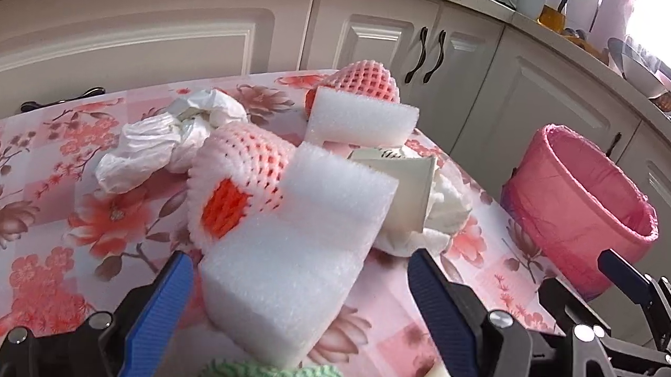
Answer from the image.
<question>Should the operator aim the camera further left or right to push the floral cloth near (27, 213) out of the frame sooner? Return JSON.</question>
<answer>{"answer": "right"}</answer>
<question>Suppose the lens faces south horizontally: is the floral cloth near (27, 213) more to the west or east of the image centre? Return JSON.</question>
<answer>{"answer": "east"}</answer>
